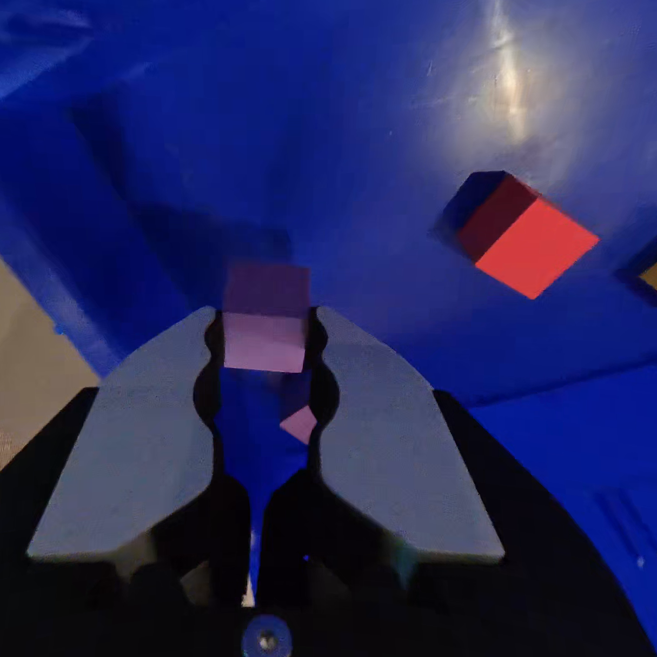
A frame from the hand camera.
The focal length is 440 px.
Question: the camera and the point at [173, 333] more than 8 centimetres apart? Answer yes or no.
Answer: Yes

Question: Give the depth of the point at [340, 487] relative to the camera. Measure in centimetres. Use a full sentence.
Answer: The camera is separated from the point at [340, 487] by 7.2 centimetres.

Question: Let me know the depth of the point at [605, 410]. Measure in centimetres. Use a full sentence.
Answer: The camera is separated from the point at [605, 410] by 19.8 centimetres.

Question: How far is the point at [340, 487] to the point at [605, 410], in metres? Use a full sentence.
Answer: The point at [605, 410] lies at a distance from the point at [340, 487] of about 0.168 metres.

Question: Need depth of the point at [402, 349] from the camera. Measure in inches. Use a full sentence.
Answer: The camera is separated from the point at [402, 349] by 7.8 inches.

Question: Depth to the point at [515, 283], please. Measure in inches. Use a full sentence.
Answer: From the viewpoint of this photo, the point at [515, 283] is 6.0 inches away.

